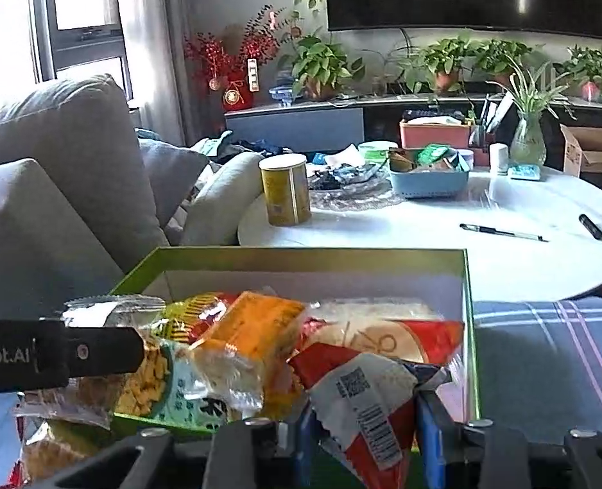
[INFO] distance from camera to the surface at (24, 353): 0.4 feet
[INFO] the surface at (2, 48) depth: 4.4 feet
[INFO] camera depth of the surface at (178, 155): 2.4 feet
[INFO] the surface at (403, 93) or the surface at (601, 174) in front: the surface at (601, 174)
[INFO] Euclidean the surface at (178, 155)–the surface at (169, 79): 4.9 feet
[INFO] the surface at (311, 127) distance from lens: 7.1 feet
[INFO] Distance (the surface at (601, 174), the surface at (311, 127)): 4.2 feet
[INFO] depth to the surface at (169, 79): 6.7 feet
